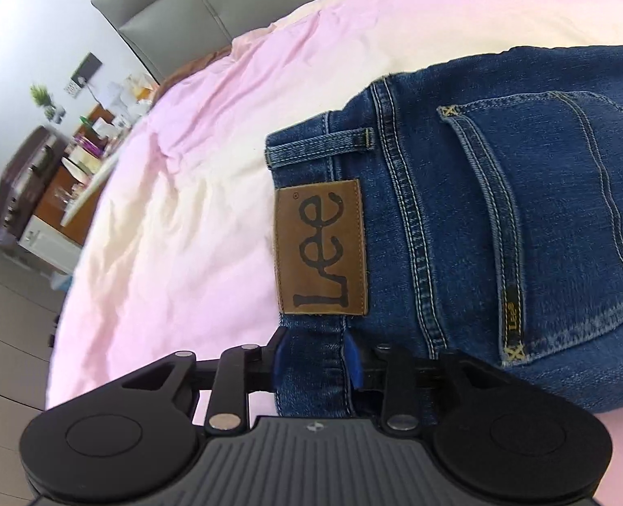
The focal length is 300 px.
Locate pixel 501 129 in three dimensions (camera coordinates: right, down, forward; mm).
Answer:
(97, -64, 123)

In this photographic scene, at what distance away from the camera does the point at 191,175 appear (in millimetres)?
313

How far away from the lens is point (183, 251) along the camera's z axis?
242mm

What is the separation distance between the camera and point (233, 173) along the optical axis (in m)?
0.257

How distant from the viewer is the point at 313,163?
151mm

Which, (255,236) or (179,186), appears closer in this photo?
(255,236)

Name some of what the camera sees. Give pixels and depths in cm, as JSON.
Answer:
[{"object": "grey headboard", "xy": [183, 23], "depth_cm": 59.6}, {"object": "pink bed cover", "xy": [183, 234], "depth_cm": 25.6}, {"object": "cluttered wooden desk", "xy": [70, 165], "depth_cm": 83.2}]

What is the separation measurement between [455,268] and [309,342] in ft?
0.236

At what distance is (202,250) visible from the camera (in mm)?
226

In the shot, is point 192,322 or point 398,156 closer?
point 398,156

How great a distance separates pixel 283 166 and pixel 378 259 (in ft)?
0.235

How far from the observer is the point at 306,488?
0.134ft

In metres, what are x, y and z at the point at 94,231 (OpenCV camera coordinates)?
(-0.293, -0.031, 0.329)

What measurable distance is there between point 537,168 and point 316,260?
11.7 cm

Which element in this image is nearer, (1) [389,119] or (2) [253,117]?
(1) [389,119]

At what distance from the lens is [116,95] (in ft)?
2.789

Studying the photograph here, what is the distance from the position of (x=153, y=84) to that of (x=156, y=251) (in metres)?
0.902

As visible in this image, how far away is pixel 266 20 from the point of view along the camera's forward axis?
1.910 ft
